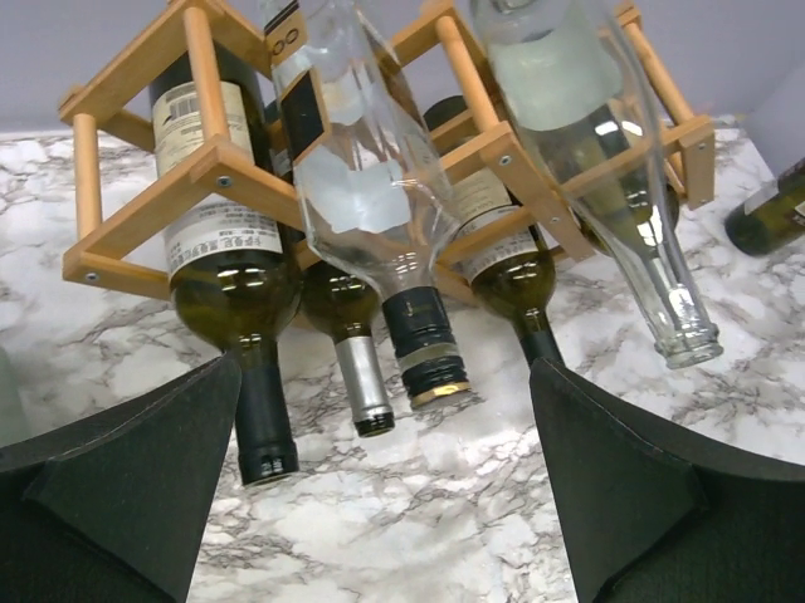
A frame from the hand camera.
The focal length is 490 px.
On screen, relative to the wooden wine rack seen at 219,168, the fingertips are lower.
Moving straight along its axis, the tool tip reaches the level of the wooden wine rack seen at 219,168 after 4.3 inches.
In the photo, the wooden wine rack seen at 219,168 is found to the left of the gripper.
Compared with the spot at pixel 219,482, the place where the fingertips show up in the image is higher.
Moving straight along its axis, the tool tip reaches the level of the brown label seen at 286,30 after 8.4 inches.
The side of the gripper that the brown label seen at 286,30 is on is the left.
